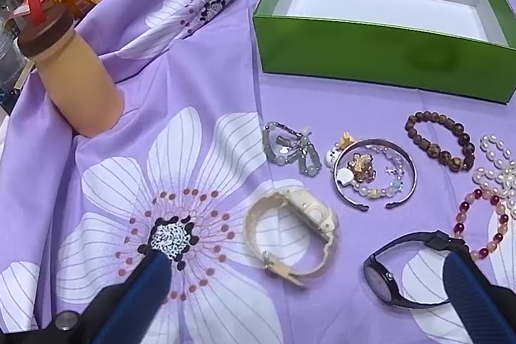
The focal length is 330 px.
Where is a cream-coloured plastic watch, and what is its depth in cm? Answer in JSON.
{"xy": [319, 217], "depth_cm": 21.5}
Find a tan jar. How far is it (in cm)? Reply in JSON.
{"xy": [75, 77], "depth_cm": 25.6}
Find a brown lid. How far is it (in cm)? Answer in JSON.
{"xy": [36, 38], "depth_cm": 20.2}
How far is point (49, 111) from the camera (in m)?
0.259
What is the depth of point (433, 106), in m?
0.313
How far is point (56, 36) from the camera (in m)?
0.215
